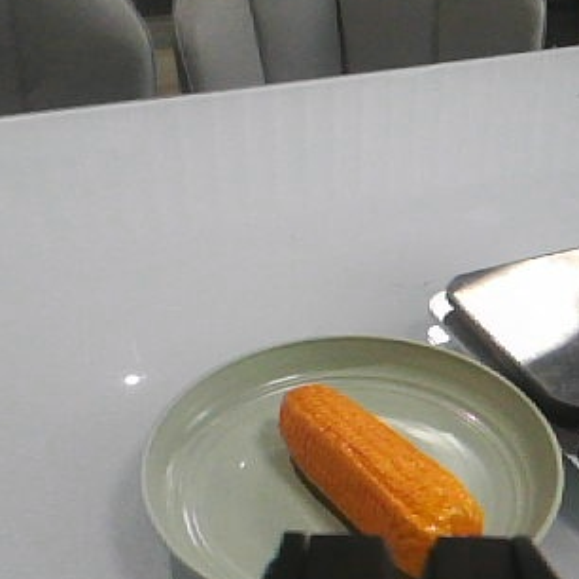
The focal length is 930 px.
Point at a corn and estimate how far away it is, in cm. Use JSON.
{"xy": [394, 492], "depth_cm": 39.7}
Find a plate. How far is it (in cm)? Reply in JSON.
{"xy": [226, 492], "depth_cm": 44.0}
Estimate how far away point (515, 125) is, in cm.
85.8
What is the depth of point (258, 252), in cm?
65.0
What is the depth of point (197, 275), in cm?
62.3
